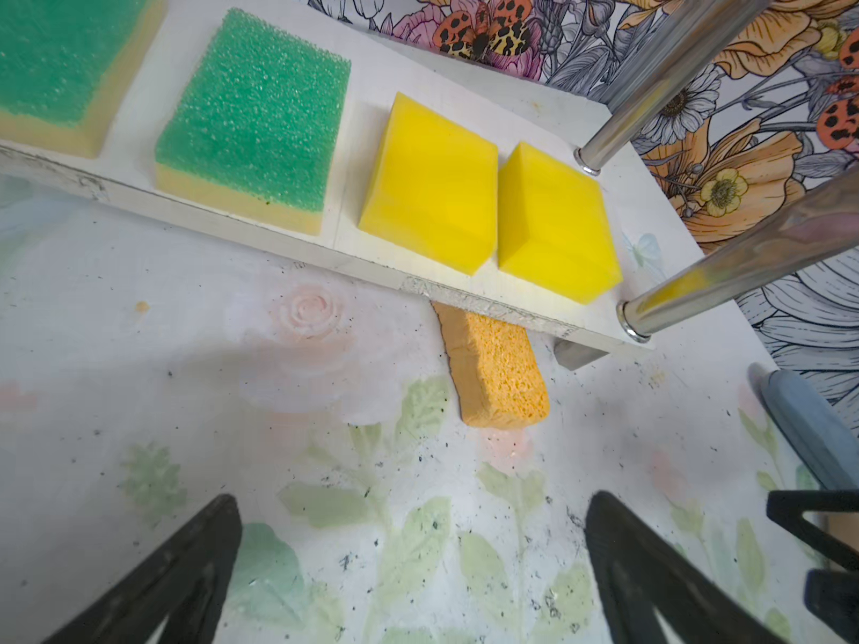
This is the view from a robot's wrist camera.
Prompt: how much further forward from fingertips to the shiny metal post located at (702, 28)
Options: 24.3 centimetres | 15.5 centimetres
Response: 24.3 centimetres

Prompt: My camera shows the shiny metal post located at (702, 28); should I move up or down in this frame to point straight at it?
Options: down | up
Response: up

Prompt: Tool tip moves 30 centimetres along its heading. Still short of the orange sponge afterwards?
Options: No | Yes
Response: No

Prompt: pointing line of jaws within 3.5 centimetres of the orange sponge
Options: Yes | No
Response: No

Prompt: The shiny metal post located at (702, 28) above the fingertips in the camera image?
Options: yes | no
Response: yes

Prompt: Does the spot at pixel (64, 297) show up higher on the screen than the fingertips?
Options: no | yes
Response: yes

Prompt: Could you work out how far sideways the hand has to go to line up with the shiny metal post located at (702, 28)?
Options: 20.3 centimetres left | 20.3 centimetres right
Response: 20.3 centimetres right

